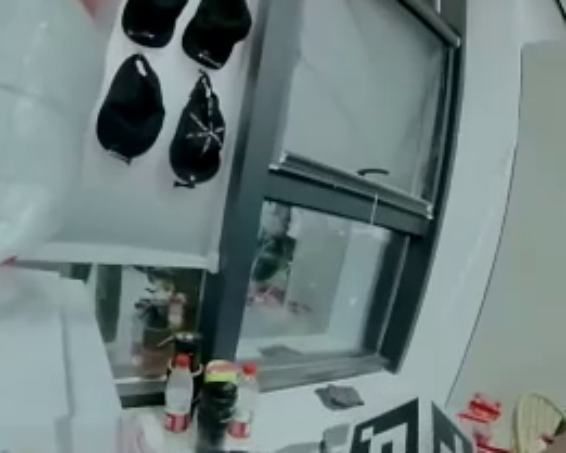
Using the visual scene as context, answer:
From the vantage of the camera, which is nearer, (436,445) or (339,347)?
(436,445)

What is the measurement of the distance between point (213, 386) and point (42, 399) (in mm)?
596

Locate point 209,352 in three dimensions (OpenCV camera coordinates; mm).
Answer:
(-190, 331, 799)

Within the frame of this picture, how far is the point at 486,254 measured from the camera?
3.826 ft

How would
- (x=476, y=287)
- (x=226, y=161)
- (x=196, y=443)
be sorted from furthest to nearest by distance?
(x=476, y=287) → (x=226, y=161) → (x=196, y=443)

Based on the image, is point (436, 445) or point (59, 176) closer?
point (436, 445)

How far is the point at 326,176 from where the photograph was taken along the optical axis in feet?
3.21

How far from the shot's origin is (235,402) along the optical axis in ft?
2.10

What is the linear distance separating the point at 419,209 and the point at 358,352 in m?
0.64

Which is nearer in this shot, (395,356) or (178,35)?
(178,35)

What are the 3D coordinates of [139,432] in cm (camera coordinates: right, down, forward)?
(-32.7, 47.9, 61.5)

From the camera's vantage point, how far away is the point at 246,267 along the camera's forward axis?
0.83 meters

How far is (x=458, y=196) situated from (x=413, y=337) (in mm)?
609

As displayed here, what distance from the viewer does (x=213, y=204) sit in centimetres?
85.7

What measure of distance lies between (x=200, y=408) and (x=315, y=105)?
86.4 centimetres

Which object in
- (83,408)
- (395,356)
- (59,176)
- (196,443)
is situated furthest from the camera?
(395,356)

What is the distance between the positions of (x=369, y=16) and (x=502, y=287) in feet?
3.40

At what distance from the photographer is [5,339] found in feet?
0.46

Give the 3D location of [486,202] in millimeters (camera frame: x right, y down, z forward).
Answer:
(788, -113, 1217)

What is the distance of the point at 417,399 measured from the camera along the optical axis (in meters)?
0.17

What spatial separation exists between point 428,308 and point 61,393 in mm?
1398

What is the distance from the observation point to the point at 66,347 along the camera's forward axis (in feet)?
0.53

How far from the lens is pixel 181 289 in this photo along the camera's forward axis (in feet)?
2.92
